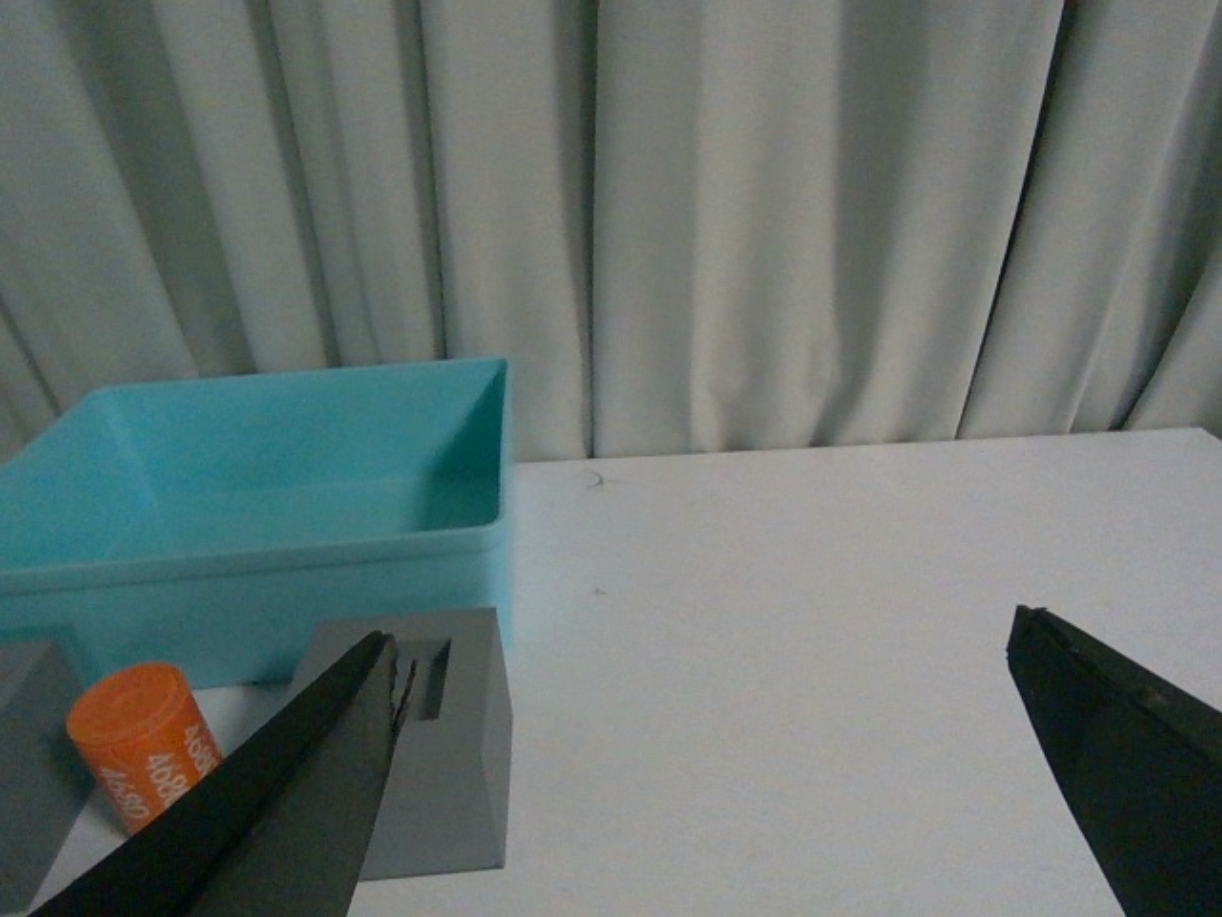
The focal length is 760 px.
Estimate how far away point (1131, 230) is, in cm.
55.5
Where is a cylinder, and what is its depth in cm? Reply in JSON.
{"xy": [140, 742], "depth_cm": 32.2}
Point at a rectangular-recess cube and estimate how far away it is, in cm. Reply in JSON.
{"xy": [443, 742], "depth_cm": 31.0}
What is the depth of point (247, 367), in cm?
60.7
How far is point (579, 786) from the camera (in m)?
0.386
